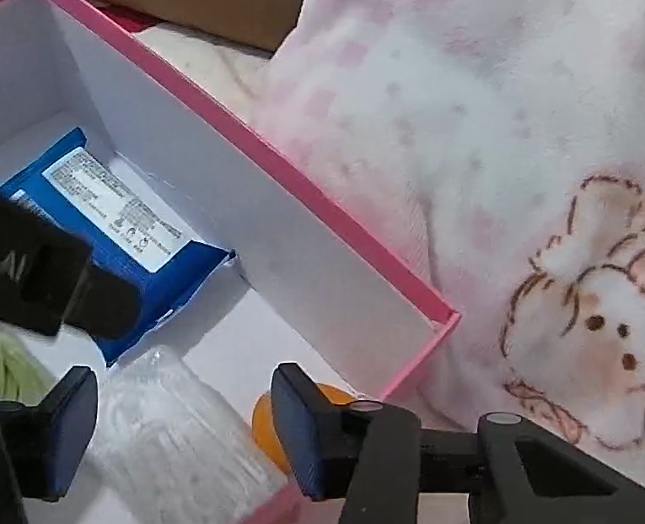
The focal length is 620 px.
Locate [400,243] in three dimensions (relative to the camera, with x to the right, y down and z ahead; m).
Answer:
(0.033, -0.008, 0.263)

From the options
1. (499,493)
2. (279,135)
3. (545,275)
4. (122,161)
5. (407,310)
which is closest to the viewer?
(499,493)

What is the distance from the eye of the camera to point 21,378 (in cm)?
23.5

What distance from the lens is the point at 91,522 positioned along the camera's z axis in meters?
0.25

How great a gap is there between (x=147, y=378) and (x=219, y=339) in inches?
1.99

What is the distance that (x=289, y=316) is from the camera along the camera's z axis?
0.31m

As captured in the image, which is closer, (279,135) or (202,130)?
(202,130)

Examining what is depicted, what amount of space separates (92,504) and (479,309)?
0.19 metres

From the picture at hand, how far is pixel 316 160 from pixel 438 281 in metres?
0.07

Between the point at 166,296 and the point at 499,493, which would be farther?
the point at 166,296

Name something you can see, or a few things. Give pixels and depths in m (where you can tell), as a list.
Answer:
- clear pack (176, 439)
- sponge (265, 423)
- pink-and-white checked blanket (564, 34): 0.228 m

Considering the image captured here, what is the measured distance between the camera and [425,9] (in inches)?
10.21

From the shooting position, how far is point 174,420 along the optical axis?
25.8 centimetres

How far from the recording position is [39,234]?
0.10m

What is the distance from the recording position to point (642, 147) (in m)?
0.22

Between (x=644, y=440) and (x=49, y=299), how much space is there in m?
0.25

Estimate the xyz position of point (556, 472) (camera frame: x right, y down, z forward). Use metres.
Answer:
(0.035, 0.030, 0.083)

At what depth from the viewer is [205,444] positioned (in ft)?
0.84
